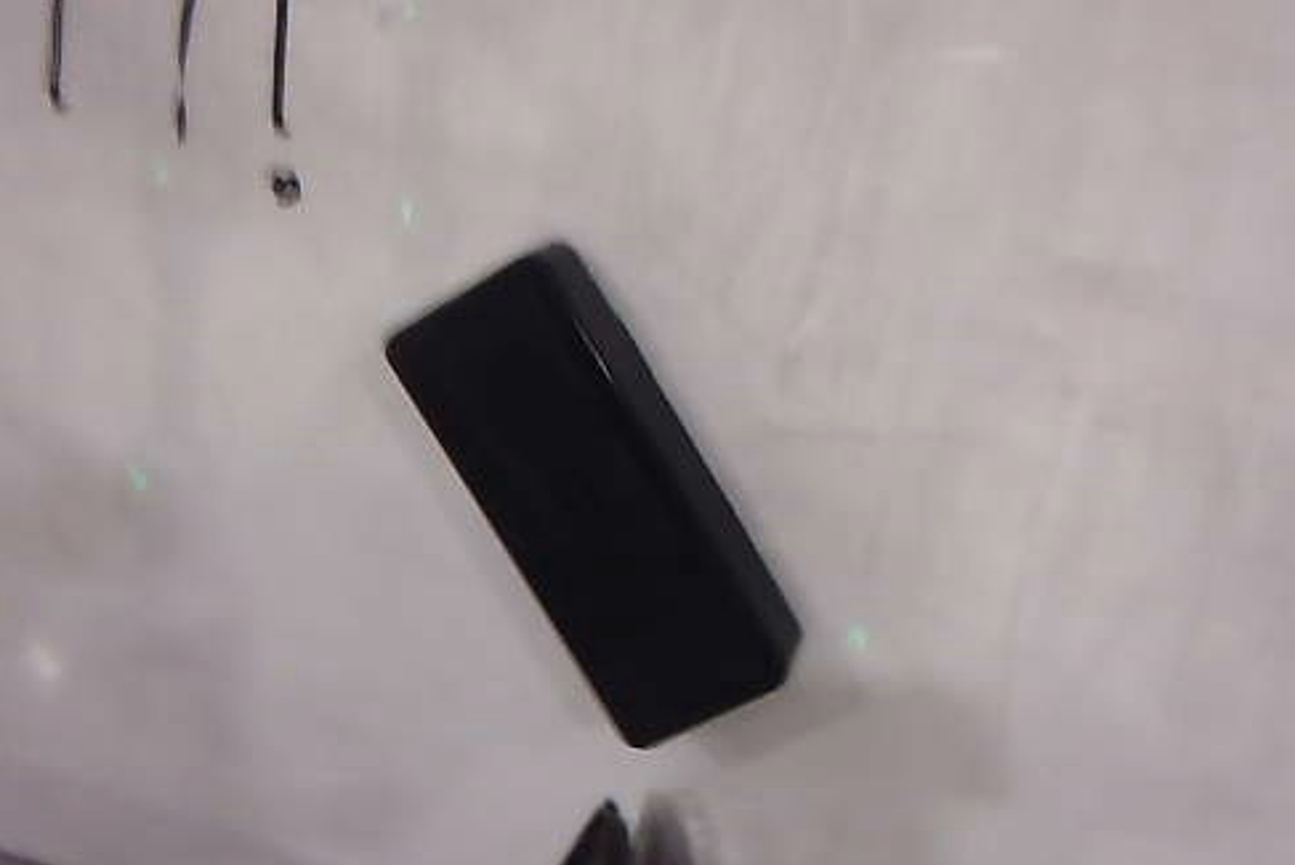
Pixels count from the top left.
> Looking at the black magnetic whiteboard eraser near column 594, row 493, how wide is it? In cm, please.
Approximately 5 centimetres
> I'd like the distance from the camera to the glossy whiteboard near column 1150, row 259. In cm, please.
Approximately 28 centimetres
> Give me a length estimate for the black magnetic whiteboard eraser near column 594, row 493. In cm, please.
Approximately 12 centimetres
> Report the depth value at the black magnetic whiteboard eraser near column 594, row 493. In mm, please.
Approximately 295 millimetres
